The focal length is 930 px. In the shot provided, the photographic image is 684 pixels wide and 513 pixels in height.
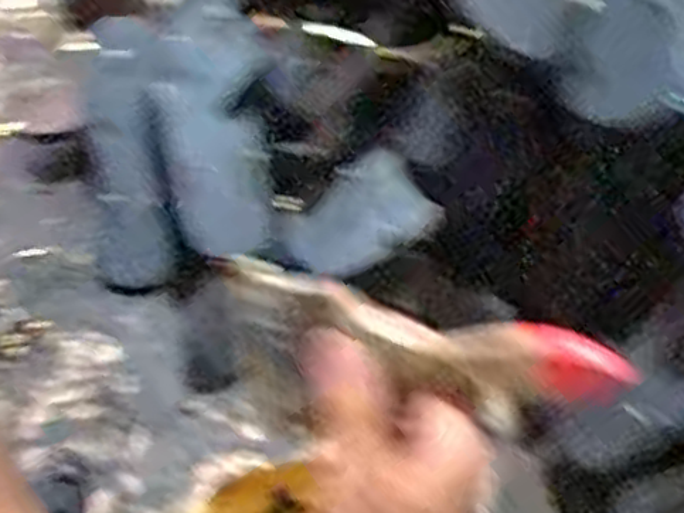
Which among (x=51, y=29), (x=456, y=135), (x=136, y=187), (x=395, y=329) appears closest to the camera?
(x=395, y=329)

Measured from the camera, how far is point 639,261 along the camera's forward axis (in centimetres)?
66.0

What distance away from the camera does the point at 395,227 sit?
0.73 metres

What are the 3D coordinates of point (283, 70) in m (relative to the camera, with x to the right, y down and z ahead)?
(-0.050, -0.159, 0.795)

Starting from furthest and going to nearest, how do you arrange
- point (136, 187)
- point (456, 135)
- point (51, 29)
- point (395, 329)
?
point (51, 29) > point (136, 187) > point (456, 135) > point (395, 329)

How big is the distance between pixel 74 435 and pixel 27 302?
5.69 inches

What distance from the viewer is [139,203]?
0.86 m

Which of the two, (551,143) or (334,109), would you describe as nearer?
(551,143)

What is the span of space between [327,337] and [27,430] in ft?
1.46

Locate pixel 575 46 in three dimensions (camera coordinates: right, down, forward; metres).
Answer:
(0.157, -0.141, 0.634)

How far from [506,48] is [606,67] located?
0.238 ft

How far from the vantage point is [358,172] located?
0.74 metres

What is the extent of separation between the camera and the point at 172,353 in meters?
0.81

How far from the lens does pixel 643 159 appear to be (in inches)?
25.36

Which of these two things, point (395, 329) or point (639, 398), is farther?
point (639, 398)

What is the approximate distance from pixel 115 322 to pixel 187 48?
0.25 meters

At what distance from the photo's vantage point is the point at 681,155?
2.072 ft

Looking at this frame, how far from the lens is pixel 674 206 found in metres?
0.64

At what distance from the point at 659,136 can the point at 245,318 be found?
37.5 centimetres

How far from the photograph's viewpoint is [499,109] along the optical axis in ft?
2.24

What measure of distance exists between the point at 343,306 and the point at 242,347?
1.348ft

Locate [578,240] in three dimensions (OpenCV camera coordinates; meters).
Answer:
(0.169, -0.012, 0.676)

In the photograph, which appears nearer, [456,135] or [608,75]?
[608,75]
